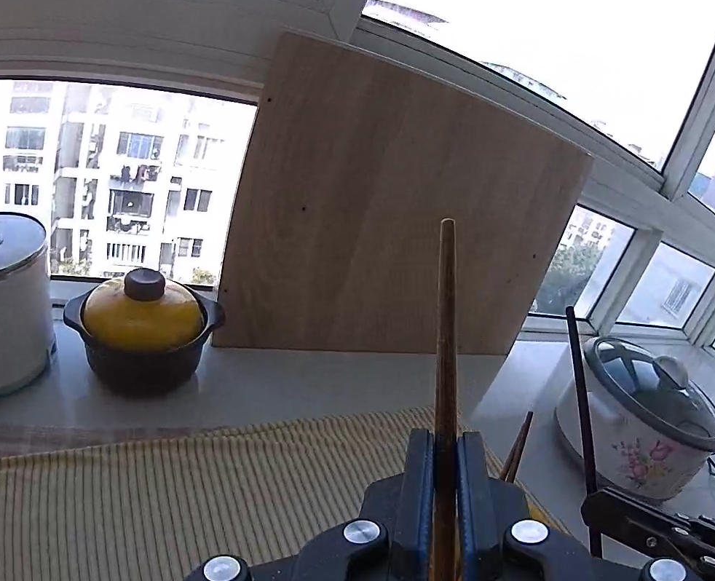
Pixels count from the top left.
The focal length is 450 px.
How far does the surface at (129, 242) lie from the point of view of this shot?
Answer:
approximately 59.3 cm
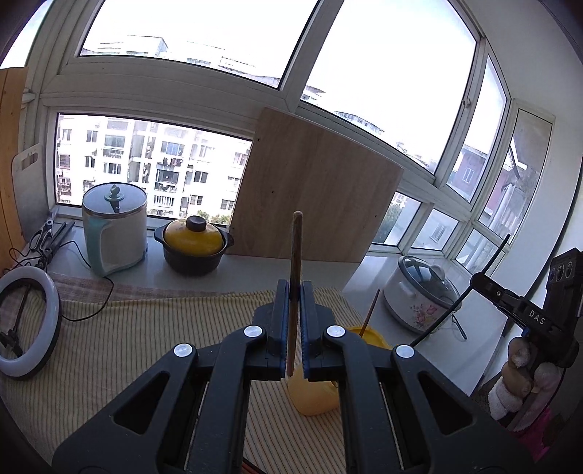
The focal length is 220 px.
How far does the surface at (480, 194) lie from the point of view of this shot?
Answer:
approximately 126.9 cm
